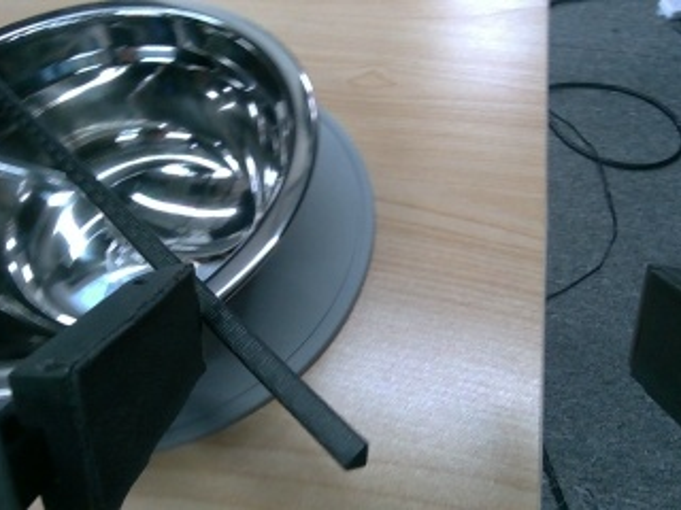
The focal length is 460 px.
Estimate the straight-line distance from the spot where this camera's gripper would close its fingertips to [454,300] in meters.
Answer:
0.05

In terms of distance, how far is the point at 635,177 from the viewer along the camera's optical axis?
0.92 meters

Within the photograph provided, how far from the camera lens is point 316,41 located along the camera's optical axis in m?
0.23

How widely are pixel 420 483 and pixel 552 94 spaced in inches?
45.10

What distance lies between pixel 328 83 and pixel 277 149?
79mm

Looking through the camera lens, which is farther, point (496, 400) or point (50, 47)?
point (50, 47)

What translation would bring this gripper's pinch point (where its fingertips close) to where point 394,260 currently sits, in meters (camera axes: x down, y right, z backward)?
(-0.005, 0.002, -0.052)

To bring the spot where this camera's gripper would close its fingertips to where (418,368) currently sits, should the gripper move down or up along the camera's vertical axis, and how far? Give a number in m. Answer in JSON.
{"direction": "down", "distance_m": 0.029}

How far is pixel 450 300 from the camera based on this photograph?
154 mm

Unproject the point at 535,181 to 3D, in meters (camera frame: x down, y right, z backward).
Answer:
(-0.029, 0.076, -0.175)

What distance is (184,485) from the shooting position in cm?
13.5

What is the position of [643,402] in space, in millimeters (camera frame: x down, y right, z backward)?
(238, 487, -705)

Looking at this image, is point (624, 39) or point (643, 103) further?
point (624, 39)

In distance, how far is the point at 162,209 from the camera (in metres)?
0.16

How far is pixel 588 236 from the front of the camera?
0.86m

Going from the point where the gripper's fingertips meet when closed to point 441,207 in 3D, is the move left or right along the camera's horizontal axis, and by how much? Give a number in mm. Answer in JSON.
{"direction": "right", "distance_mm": 21}

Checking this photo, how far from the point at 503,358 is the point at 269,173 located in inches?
3.75

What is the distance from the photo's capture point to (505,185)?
175mm

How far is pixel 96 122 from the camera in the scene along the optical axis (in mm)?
179

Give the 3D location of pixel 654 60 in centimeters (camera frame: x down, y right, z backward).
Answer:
(-48.4, 77.9, -108.6)

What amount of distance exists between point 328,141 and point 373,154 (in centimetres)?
1.9

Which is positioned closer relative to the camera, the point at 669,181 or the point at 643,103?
the point at 669,181

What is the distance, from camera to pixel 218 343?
14.9 centimetres

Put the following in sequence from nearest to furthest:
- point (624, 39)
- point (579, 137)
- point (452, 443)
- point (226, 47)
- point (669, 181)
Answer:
point (452, 443), point (226, 47), point (669, 181), point (579, 137), point (624, 39)

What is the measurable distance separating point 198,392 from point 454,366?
7.9cm

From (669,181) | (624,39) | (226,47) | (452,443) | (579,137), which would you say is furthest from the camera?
(624,39)

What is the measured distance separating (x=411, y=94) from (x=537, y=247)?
0.293ft
